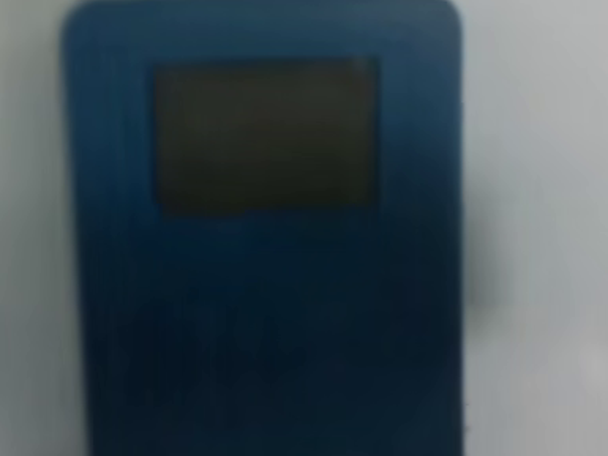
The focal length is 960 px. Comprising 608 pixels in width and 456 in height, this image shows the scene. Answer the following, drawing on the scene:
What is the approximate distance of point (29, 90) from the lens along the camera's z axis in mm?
149

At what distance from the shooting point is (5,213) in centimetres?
15.1

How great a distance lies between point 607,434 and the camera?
16.6 cm

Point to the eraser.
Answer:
(269, 322)

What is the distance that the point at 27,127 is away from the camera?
5.88 inches

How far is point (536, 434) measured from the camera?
16.5cm

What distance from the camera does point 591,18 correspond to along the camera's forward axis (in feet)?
0.52

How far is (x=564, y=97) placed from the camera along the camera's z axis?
15.8cm
